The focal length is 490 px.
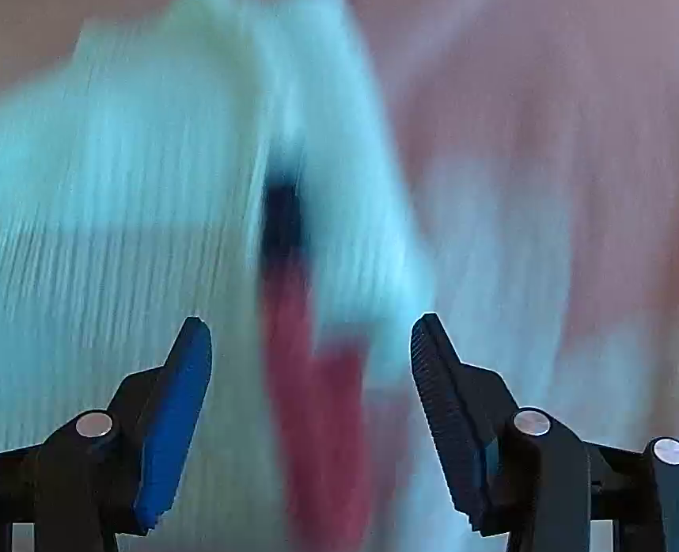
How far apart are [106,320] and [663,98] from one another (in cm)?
27.0

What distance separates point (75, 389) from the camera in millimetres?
170

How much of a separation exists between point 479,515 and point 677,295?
5.21 inches

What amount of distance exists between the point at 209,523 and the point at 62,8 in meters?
0.391

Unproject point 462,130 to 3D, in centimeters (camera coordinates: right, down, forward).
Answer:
(5.3, -6.1, 19.8)

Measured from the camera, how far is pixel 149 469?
7.3 cm

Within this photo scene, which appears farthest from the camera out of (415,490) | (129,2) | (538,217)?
(129,2)

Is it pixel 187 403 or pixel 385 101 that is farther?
pixel 385 101

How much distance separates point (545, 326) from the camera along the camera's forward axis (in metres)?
0.157

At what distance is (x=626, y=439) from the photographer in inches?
5.29

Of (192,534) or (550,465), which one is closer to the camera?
(550,465)

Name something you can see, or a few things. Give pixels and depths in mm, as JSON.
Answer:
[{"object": "red strip", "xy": [320, 437], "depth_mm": 153}, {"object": "cloth-covered table", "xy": [664, 152], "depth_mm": 179}]

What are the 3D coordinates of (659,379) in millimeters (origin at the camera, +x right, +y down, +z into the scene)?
(109, 39, 140)

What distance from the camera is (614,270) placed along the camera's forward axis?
162mm

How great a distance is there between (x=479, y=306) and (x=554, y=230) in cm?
4.3

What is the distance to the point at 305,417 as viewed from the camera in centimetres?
15.6

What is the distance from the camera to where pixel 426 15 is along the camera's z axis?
0.764ft

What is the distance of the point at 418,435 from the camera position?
150 mm
